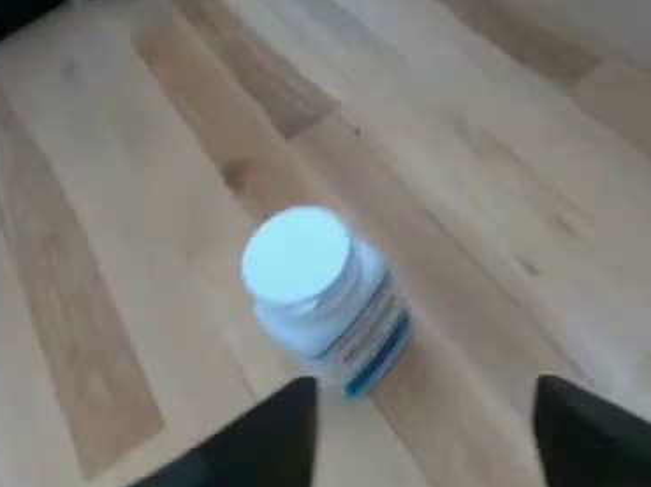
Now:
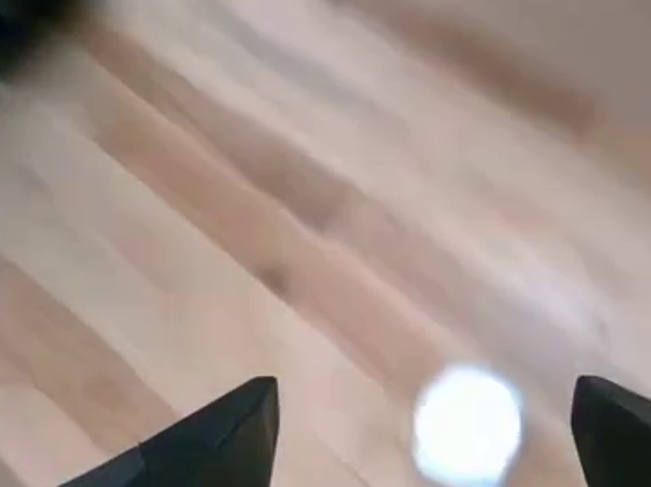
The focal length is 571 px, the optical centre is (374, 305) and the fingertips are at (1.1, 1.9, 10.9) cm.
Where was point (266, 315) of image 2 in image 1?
[211, 199]
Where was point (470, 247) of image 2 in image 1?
[426, 169]
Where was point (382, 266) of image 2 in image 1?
[331, 171]
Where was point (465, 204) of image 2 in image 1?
[434, 131]
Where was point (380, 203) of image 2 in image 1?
[355, 122]
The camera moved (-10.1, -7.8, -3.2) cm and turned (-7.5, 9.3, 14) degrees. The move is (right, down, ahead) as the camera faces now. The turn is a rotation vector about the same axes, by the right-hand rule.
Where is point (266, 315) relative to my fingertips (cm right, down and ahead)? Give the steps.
In image 1: (211, 199)
Lens distortion: small
With the camera's turn undone = (211, 199) rotated by (7.5, -9.3, -14) degrees = (66, 169)
Shift in x = 66 - 266 = -200 px
Pixels from centre = 66 - 374 = -308 px
Depth = (focal length * move right - pixels from centre * move ahead) / shift = (571 * (-10.1) - (-308) * (-3.2)) / (-200) = (-5767.1 - 985.6) / (-200) = -6752.7 / (-200) = 33.8 cm
Right of the camera = (x - centre x) * depth / focal length = (266 - 374) * 33.8 / 571 = -6.4 cm
Down from the camera = (y - centre y) * depth / focal length = (315 - 305) * 33.8 / 571 = 0.6 cm
Offset = (right, down, depth) - fingertips = (-6.4, 0.6, 33.8) - (1.1, 1.9, 10.9) = (-7.5, -1.3, 22.9) cm
Between the fingers? no
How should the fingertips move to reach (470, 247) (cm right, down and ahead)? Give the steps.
In image 1: (426, 169)
Lens distortion: small
With the camera's turn undone = (426, 169) rotated by (7.5, -9.3, -14) degrees = (289, 89)
Shift in x = 289 - 470 = -181 px
Pixels from centre = 289 - 374 = -85 px
Depth = (focal length * move right - pixels from centre * move ahead) / shift = (571 * (-10.1) - (-85) * (-3.2)) / (-181) = (-5767.1 - 272) / (-181) = -6039.1 / (-181) = 33.4 cm
Right of the camera = (x - centre x) * depth / focal length = (470 - 374) * 33.4 / 571 = 5.6 cm
Down from the camera = (y - centre y) * depth / focal length = (247 - 305) * 33.4 / 571 = -3.4 cm
Offset = (right, down, depth) - fingertips = (5.6, -3.4, 33.4) - (1.1, 1.9, 10.9) = (4.5, -5.3, 22.5) cm
Between the fingers? no
